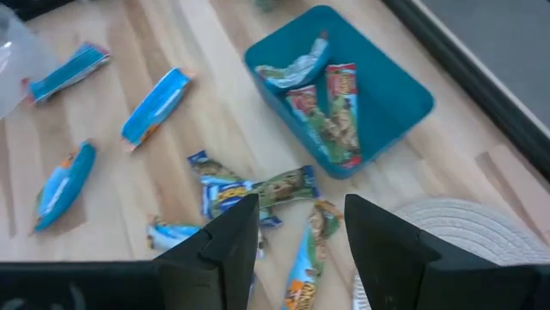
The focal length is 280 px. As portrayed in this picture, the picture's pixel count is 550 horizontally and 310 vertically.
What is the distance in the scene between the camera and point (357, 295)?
275 mm

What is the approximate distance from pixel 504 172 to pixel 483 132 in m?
0.051

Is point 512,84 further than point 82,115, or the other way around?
point 82,115

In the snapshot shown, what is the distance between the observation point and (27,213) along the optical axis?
13.98 inches

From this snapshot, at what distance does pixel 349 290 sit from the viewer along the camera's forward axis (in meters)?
0.284

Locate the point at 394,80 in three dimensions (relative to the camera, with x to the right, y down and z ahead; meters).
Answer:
(0.131, -0.084, 0.306)

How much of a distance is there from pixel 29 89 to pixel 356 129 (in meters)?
0.462

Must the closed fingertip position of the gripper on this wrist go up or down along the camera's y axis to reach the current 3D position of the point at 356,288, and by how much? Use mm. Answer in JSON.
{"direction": "down", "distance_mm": 112}

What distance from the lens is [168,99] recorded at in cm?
37.2

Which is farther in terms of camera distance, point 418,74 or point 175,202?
point 418,74

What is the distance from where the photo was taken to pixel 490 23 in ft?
1.269

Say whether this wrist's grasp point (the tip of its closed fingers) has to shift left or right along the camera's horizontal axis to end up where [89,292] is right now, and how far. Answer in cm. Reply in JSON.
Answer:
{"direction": "left", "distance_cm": 3.5}

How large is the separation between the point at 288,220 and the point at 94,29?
45.0cm

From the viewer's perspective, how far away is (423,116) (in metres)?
0.282

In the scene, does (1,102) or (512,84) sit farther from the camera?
(1,102)

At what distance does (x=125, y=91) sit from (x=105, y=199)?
16.0cm

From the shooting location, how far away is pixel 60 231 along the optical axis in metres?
0.341

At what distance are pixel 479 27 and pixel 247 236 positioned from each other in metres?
0.467

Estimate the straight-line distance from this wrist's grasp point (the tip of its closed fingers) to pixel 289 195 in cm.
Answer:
19.3

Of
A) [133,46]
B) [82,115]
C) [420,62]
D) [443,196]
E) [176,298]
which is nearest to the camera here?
[176,298]

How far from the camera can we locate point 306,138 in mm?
300

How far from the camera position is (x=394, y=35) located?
388mm

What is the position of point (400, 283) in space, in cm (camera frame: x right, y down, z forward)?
(3.0, 3.1, 6.7)

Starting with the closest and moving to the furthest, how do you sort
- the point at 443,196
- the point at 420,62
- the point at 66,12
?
the point at 443,196
the point at 420,62
the point at 66,12

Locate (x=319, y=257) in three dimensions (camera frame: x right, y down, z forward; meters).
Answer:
(0.043, 0.100, 0.277)

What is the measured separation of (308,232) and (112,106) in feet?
1.083

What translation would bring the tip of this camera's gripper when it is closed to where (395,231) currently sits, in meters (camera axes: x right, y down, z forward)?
(0.021, 0.001, -0.036)
